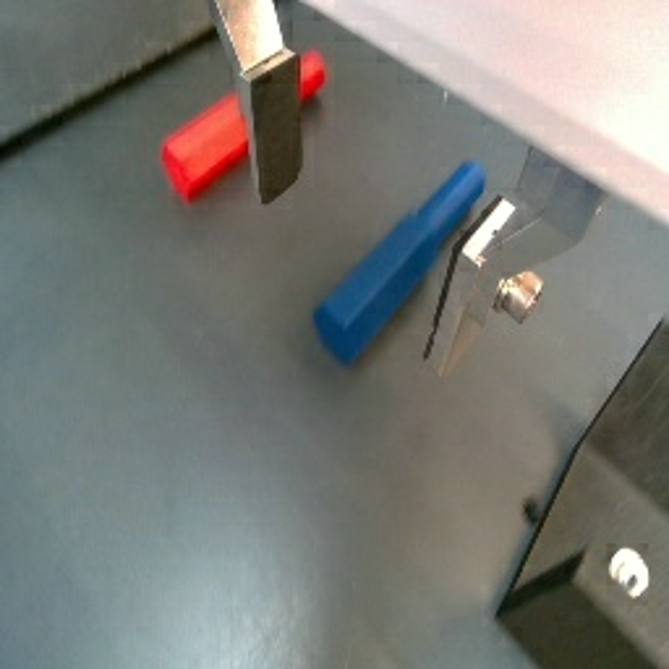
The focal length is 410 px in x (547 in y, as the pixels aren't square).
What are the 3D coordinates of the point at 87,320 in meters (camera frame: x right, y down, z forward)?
(-0.100, -0.005, 0.171)

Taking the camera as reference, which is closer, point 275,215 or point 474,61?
point 474,61

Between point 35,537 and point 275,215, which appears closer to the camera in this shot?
point 35,537

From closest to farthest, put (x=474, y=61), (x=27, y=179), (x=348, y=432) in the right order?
(x=474, y=61)
(x=348, y=432)
(x=27, y=179)

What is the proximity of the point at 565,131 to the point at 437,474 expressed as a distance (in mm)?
104

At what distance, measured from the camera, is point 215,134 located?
197mm

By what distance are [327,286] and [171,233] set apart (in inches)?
3.06

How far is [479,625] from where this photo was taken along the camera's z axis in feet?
0.41

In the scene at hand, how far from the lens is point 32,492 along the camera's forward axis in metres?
0.14

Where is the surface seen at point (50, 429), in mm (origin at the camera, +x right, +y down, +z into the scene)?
(-102, 26, 149)

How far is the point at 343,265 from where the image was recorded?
0.19 m

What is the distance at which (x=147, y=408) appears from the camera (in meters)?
0.15

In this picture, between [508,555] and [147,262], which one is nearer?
[508,555]

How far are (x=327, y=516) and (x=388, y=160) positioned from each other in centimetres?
14.7

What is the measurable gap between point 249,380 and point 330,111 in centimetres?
14.1

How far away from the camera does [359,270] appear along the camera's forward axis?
15.9 centimetres

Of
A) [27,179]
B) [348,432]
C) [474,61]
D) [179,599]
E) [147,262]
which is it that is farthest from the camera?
[27,179]

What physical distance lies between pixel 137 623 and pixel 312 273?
0.388ft

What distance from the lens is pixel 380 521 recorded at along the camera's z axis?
0.14 metres

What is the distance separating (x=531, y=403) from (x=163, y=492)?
13.9 cm

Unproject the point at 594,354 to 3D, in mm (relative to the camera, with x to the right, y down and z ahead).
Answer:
(112, 5, 169)

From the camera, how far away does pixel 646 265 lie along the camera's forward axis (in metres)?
0.19

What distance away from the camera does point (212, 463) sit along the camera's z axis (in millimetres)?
145
